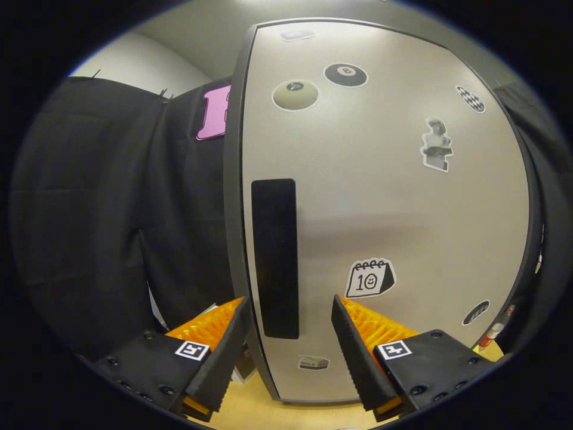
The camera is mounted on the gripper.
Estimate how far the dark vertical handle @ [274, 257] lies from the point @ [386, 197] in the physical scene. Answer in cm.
11
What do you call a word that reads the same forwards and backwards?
A palindrome
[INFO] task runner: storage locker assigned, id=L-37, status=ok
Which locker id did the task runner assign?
The assigned locker id is L-37.
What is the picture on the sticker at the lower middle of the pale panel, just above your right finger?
It is a drawing of a calendar page with the number 10 on it.
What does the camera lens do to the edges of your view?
The wide fisheye lens bends straight lines and leaves the corners dark.
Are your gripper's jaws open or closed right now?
Your gripper's jaws are open, with a gap between them.
